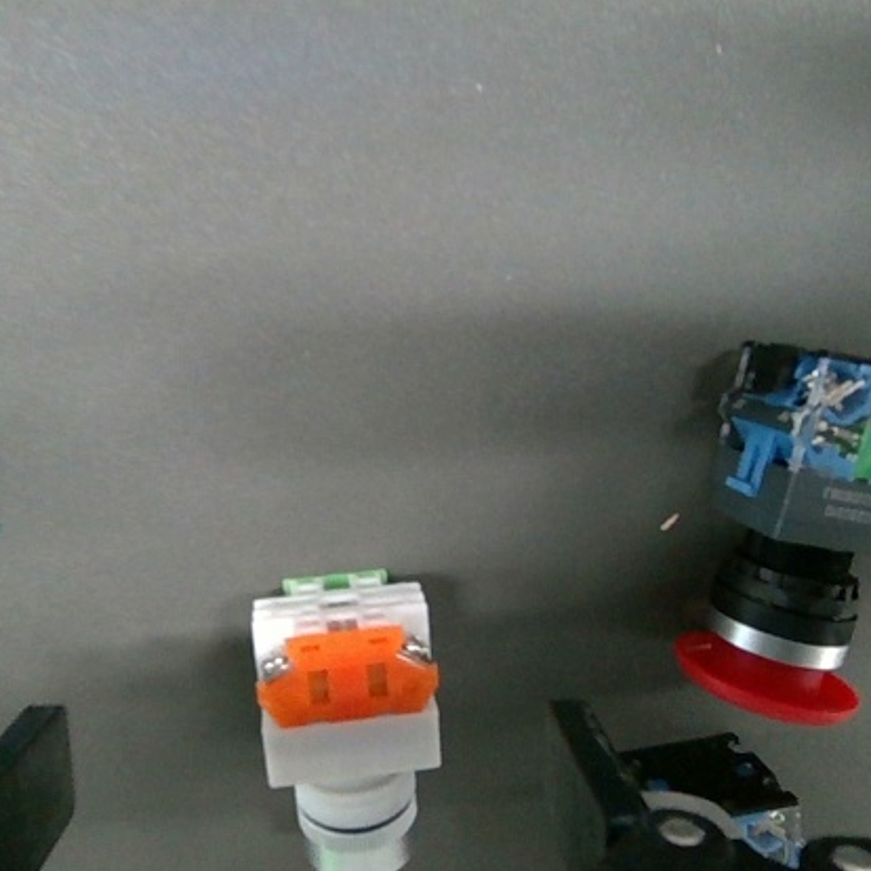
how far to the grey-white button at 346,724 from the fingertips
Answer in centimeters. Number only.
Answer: 0.9
